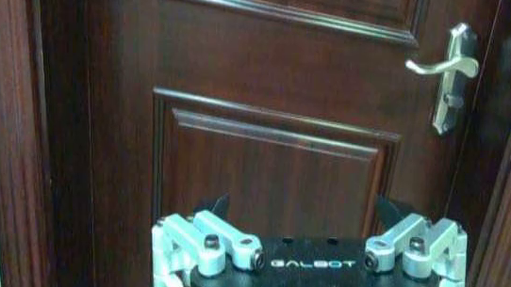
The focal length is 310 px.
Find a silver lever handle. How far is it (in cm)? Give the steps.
Location: (463, 64)
Edge pixels: (405, 63), (478, 67)
Apparent span = sqrt((478 - 405)^2 + (67 - 63)^2) = 73 px
Real span ≈ 11.8 cm
Distance = focal length * real span / apparent span = 310 * 11.8 / 73 = 50.1 cm
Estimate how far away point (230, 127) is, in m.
0.566
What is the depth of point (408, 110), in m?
0.556
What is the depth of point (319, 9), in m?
0.516
